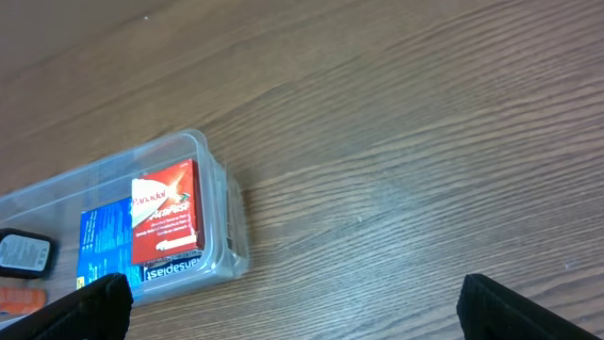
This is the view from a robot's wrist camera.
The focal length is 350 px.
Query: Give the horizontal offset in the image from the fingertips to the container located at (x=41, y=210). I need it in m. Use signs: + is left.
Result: 0.282
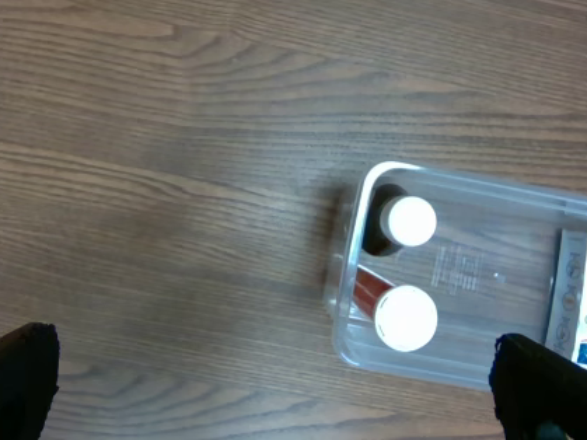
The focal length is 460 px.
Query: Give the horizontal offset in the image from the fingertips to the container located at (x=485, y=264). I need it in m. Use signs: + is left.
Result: -0.183
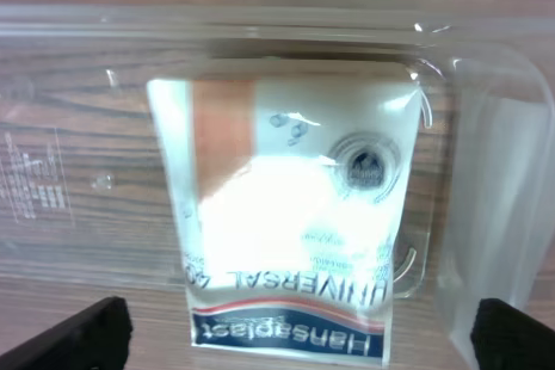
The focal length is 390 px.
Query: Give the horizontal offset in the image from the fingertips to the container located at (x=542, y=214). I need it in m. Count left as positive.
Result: -0.106
